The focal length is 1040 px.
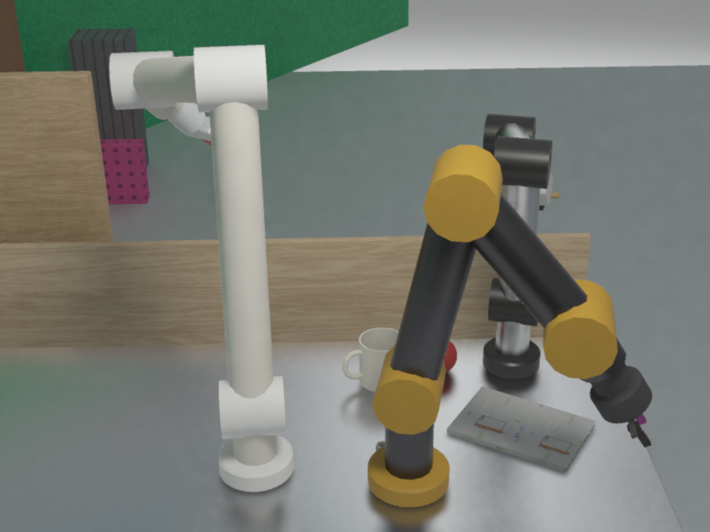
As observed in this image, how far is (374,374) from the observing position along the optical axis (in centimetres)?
186.8

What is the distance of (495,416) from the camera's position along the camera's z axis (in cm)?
179.9

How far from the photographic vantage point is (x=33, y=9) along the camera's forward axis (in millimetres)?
4499

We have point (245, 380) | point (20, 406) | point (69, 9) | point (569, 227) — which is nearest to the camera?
point (245, 380)

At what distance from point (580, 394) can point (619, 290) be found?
6.281 ft

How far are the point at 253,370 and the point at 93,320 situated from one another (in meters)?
0.740

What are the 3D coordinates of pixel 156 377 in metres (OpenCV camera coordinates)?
(-0.369, 0.208, 1.933)

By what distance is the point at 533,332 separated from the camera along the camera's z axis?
224.1cm

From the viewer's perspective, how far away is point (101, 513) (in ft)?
5.255

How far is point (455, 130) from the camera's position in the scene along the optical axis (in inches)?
203.44

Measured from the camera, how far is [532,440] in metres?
1.739

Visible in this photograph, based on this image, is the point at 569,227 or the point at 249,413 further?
the point at 569,227

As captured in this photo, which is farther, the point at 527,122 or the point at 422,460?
the point at 527,122

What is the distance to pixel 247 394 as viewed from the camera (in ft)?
5.224

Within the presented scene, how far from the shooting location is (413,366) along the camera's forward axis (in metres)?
1.513

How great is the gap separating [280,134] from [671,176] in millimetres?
1866

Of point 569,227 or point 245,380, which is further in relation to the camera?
point 569,227

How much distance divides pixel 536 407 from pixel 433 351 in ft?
1.311

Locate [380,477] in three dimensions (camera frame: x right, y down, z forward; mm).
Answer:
(40, 330, 1617)

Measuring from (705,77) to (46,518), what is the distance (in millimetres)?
5159

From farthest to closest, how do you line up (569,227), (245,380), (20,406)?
(569,227), (20,406), (245,380)

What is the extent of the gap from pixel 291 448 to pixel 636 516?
54.8 centimetres

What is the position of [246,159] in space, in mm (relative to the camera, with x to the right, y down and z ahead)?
(-156, -153, 1497)
